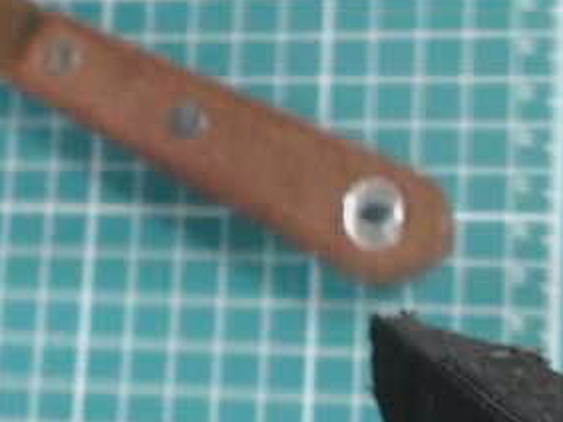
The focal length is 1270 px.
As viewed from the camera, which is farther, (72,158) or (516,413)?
(72,158)

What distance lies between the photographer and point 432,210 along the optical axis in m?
0.26

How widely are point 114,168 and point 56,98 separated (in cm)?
2.1

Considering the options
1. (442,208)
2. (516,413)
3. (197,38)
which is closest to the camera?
(516,413)

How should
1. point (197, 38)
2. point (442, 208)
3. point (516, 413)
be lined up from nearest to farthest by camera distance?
point (516, 413) < point (442, 208) < point (197, 38)

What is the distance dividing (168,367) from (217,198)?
40 mm

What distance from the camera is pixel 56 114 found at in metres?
0.29

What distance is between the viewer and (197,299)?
0.920 feet

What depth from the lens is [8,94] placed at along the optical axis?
29.5 cm

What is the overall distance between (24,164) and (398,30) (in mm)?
90

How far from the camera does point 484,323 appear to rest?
0.28 m

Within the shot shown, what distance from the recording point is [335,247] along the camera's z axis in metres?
0.26

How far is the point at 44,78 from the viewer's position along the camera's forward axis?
281 mm

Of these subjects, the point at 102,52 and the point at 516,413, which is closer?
the point at 516,413

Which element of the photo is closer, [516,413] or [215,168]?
[516,413]

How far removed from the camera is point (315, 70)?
290 mm

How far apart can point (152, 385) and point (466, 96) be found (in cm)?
9.4

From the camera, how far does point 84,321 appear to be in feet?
0.92

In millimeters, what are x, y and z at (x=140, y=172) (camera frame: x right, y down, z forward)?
(-32, -9, 288)

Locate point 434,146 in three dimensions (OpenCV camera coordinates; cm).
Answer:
(3.4, -1.4, 28.4)

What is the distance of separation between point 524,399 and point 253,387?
16.4 cm

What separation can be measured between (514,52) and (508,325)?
61mm

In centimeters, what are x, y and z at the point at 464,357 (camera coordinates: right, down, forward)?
(1.9, 1.5, 13.1)
